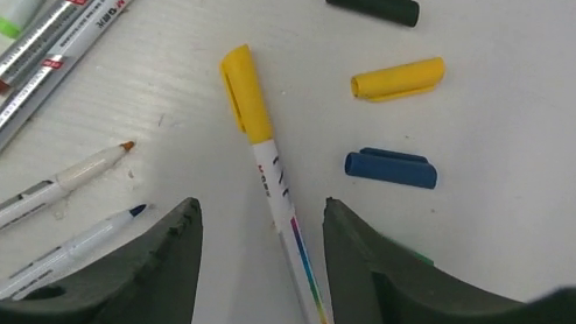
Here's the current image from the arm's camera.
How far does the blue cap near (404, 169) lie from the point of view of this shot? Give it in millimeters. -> 205 millimeters
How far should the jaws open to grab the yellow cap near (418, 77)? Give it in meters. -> 0.015 meters
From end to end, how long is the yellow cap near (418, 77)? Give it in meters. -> 0.043 meters
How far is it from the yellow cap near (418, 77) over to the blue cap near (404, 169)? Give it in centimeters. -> 4.2 centimeters
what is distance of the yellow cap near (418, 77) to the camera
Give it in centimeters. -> 20.5 centimeters
